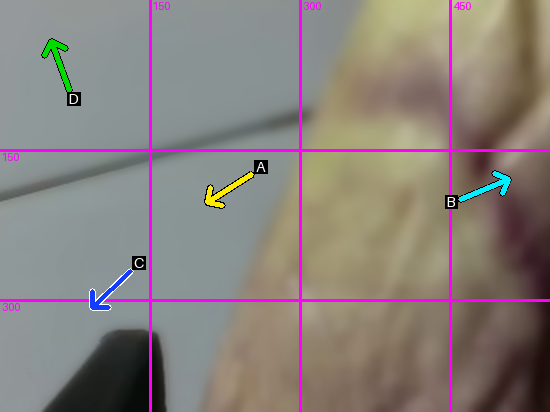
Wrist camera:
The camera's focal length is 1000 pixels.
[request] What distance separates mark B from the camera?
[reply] around 8 cm
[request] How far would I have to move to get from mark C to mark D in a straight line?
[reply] around 11 cm
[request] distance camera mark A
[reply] around 38 cm
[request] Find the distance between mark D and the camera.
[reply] around 39 cm
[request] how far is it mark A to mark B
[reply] around 30 cm
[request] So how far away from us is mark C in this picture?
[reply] around 36 cm
